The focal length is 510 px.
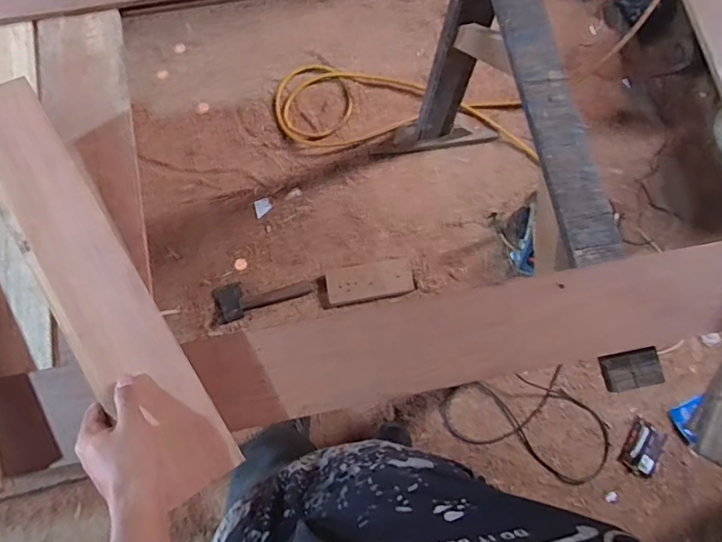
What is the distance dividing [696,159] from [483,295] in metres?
1.232

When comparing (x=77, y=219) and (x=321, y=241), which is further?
(x=321, y=241)

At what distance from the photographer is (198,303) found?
4.751 ft

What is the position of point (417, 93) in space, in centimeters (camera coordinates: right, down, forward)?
(17.9, -56.3, 162.6)

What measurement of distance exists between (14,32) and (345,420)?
3.546 ft

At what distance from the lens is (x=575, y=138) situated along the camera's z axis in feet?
2.656

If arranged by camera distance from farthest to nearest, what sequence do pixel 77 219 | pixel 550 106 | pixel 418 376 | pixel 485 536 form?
pixel 550 106 → pixel 418 376 → pixel 77 219 → pixel 485 536

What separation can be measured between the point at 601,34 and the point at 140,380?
1.787 m

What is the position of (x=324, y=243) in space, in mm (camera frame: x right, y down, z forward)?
(-109, -81, 1526)

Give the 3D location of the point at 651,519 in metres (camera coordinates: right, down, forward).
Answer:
(0.738, 0.631, 1.315)

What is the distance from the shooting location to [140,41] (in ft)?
5.333

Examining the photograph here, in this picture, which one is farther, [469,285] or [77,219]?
[469,285]

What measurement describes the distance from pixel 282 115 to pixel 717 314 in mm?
1288

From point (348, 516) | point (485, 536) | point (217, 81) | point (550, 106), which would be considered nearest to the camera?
point (485, 536)

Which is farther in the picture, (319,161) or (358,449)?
(319,161)

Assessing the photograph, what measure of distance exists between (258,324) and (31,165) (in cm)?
89.5

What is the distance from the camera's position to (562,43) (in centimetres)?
171.3

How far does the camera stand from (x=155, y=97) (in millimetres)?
1573

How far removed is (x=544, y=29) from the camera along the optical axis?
863 millimetres

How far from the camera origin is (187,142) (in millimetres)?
1573

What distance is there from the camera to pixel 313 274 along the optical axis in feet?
4.925

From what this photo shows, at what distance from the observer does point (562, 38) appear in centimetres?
170.9

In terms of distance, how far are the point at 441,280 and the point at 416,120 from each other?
1.592 feet
